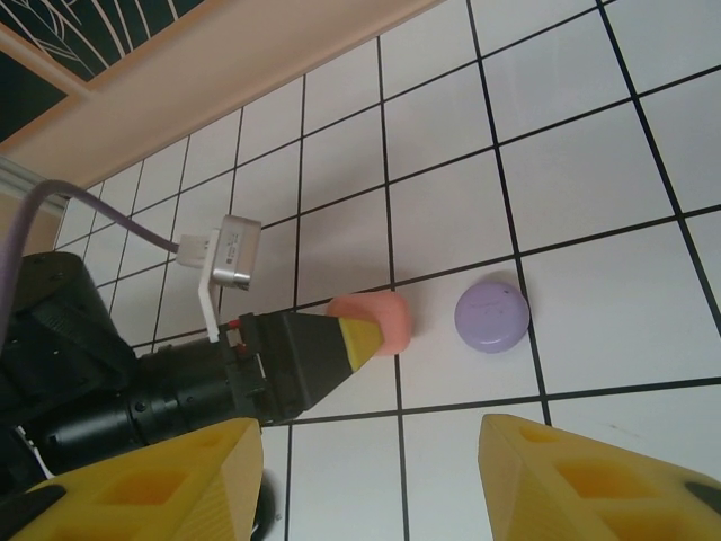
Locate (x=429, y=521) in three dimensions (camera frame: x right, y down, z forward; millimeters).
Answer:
(45, 159, 286)

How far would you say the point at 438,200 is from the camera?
37.1 cm

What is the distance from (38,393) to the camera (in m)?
0.217

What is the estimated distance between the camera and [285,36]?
1.719ft

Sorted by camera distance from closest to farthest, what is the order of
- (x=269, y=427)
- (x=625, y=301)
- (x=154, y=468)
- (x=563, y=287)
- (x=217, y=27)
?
(x=154, y=468) → (x=625, y=301) → (x=563, y=287) → (x=269, y=427) → (x=217, y=27)

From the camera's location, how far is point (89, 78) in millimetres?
578

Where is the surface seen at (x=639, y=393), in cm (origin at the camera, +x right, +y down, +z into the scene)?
(16.0, 6.8, 25.3)

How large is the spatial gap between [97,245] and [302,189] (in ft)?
1.239

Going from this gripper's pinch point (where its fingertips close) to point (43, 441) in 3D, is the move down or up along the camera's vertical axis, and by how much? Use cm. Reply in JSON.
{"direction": "down", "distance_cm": 5.2}

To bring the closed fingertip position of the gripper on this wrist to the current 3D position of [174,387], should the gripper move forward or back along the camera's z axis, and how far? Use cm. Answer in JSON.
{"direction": "forward", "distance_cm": 15.4}

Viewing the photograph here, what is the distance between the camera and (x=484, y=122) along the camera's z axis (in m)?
0.374

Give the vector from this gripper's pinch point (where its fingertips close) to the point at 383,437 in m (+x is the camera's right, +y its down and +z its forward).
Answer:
(0.015, 0.083, 0.228)

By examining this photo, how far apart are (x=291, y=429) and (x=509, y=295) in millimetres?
205

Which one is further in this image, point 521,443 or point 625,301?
point 625,301

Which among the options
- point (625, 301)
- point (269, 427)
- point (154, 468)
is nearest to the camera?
point (154, 468)

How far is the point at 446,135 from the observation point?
1.282 feet

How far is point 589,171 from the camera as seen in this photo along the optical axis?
1.030 feet

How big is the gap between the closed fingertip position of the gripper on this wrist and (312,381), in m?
0.170

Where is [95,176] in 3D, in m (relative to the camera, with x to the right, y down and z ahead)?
(-0.452, -0.168, 0.752)

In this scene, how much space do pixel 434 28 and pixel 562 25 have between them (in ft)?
0.421

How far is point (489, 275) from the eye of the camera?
0.325 m

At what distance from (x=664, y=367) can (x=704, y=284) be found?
5.5 cm

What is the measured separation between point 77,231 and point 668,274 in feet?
2.525

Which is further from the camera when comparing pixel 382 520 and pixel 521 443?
pixel 382 520

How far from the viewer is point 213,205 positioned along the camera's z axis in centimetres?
53.3

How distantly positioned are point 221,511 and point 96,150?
0.786 metres

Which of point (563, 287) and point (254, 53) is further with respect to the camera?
point (254, 53)
